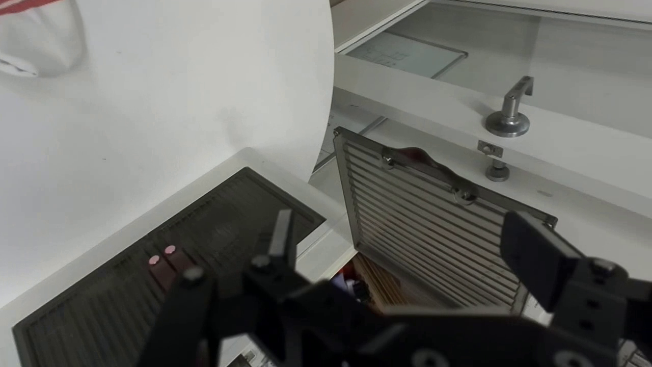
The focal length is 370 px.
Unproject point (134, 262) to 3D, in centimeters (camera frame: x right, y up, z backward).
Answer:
(-27.6, -11.4, -54.1)

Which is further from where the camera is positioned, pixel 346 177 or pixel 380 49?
pixel 380 49

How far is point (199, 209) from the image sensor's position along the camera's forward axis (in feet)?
1.95

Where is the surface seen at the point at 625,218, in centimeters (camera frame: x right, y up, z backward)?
(58.1, -6.8, -72.6)

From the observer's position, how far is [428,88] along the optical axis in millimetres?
953

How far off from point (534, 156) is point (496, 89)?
16.29 inches

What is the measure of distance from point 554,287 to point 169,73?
52.4 centimetres

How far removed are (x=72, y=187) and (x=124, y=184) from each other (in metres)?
0.06

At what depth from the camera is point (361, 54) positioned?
132.0cm

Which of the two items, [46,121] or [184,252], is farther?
[184,252]

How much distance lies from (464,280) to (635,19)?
982 mm

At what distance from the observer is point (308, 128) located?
2.459 feet

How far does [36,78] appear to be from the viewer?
0.42 metres

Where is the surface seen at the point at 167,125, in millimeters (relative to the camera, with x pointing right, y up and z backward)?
(-231, 85, -548)

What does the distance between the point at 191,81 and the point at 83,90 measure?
13.7 centimetres

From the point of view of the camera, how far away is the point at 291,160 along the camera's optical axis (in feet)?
2.46

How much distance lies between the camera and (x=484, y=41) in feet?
4.15

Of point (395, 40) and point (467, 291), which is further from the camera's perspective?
point (395, 40)

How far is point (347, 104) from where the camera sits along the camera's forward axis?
1.05m

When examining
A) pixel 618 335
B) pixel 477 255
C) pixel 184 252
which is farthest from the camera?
pixel 184 252

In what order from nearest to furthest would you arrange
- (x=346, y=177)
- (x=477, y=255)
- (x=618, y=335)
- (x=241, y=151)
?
(x=618, y=335), (x=477, y=255), (x=346, y=177), (x=241, y=151)

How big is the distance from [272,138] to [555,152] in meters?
0.56

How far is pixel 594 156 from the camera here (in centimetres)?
73.0
